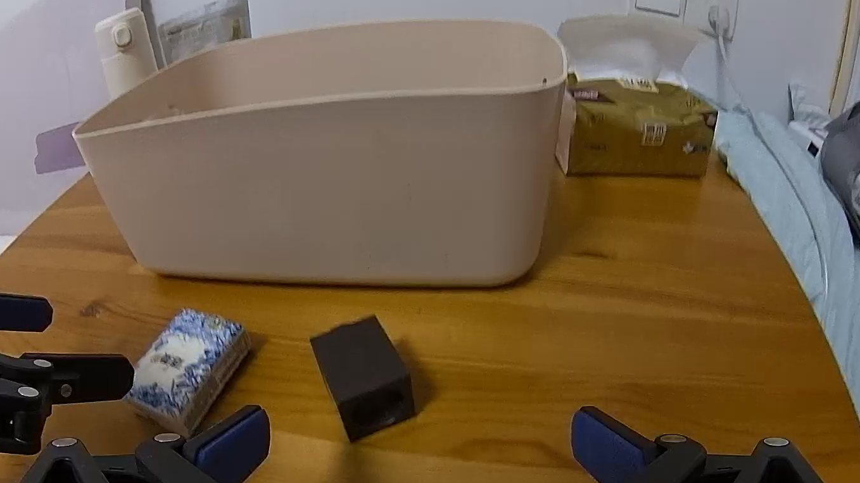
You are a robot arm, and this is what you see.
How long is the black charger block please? roughly 4.9 cm
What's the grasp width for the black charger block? roughly 3.2 cm
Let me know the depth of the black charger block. roughly 19.3 cm
